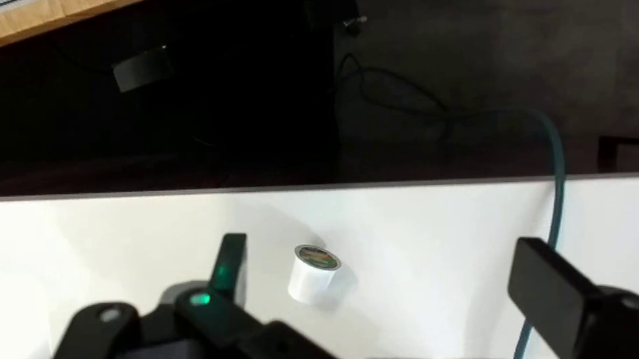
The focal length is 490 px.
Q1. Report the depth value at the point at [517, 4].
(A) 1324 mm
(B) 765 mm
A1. A

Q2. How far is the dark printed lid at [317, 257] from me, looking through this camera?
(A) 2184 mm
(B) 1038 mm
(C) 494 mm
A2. C

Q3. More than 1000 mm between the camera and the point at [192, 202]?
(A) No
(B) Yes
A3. A

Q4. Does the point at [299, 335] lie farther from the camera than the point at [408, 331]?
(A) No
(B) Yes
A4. A

